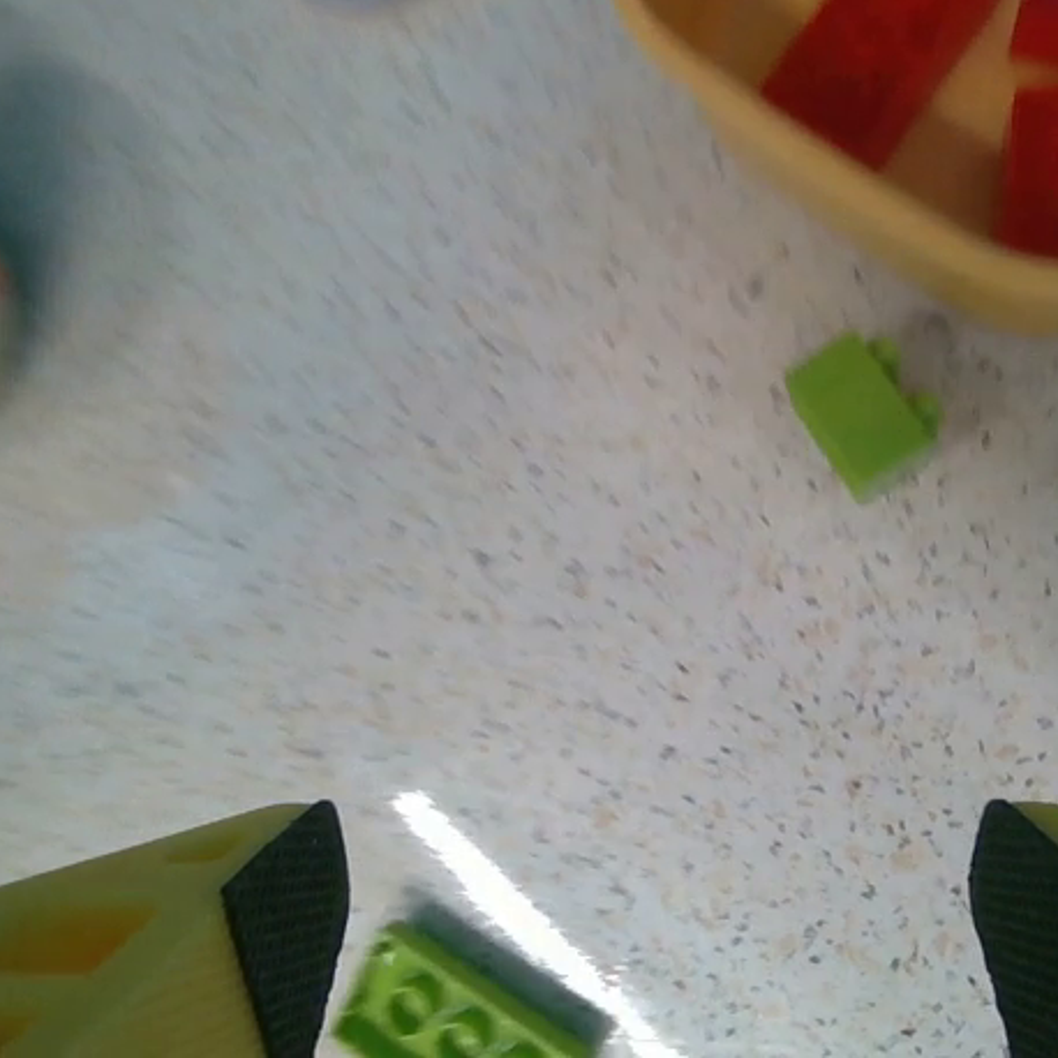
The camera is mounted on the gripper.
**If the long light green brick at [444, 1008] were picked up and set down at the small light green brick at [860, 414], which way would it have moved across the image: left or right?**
Right

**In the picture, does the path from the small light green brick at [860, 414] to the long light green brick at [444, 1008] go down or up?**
Down

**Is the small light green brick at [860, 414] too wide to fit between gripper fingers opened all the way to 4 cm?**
No

